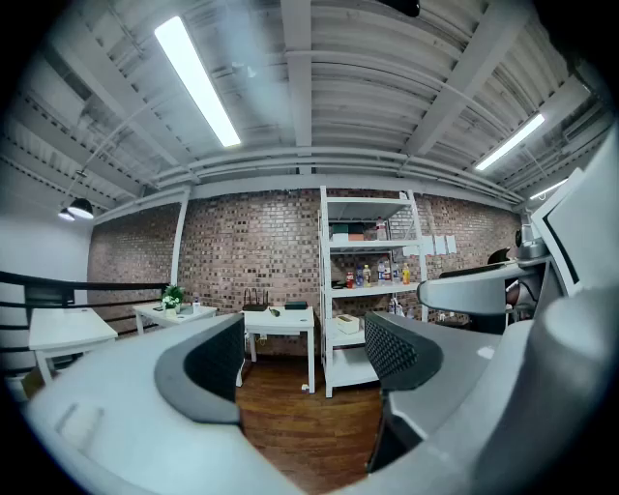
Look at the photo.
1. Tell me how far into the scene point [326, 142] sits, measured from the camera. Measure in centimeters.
~184.4 centimeters
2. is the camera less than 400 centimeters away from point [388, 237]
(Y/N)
Y
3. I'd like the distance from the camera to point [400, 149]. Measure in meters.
~1.852 meters
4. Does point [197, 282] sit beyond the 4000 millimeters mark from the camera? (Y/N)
N
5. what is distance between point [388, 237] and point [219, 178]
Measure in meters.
~2.760 meters
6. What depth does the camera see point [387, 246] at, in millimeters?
~1253 millimeters
